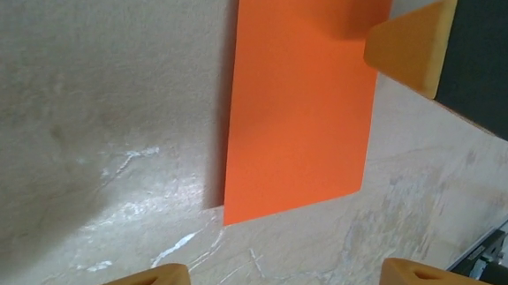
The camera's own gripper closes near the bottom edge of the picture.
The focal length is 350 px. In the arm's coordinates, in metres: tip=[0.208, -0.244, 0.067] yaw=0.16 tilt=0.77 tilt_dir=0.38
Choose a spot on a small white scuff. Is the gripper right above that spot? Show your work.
Small white scuff: at (185, 239)
Spot straight below the gripper: (187, 210)
Gap right in the image ≈ -0.001 m
Gap up in the image ≈ -0.013 m
Image right, in the arm's axes = (cos(yaw), sin(yaw)) = (cos(0.16), sin(0.16)) = (0.987, 0.159)
Image up, in the arm's axes = (-sin(yaw), cos(yaw)) = (-0.159, 0.987)
Move = gap right × image right + gap up × image up = -0.001 × (0.987, 0.159) + (-0.013) × (-0.159, 0.987) = (0.001, -0.013) m
Target = tip + move = (0.208, -0.244) + (0.001, -0.013) = (0.209, -0.257) m
Distance to move = √(0.001² + (-0.013)²) = 0.013 m
Lined up (within 0.02 m)? 0.013 < 0.02, so yes
